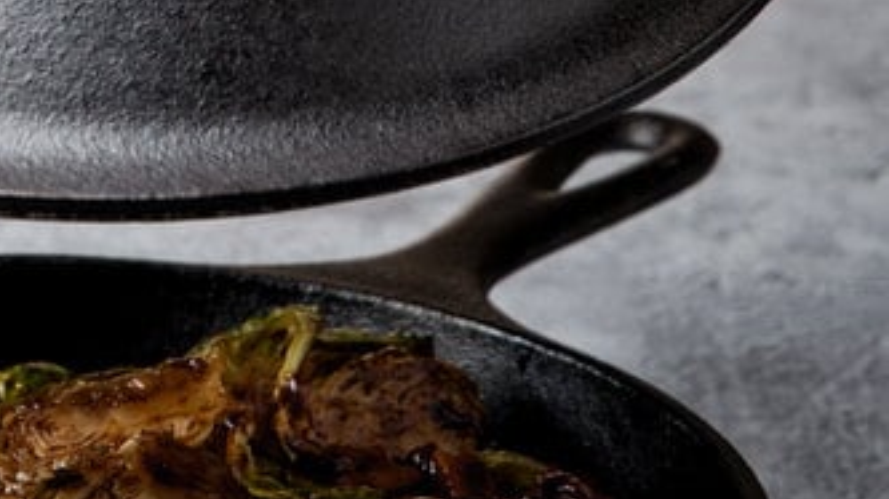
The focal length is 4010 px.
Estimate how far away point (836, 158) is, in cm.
97.2
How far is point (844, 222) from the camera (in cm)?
93.0
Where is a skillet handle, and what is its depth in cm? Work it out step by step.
Position in the image: (535, 214)
Opposite edges: (278, 273), (706, 134)
Size in the image = √((706 − 278)² + (273 − 134)²) = 450 px
Physical size ≈ 8.6 cm
Distance from the camera = focal length × physical size / size in the image = 4010 × 8.6 / 450 = 76.6 cm
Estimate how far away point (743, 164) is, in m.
0.972
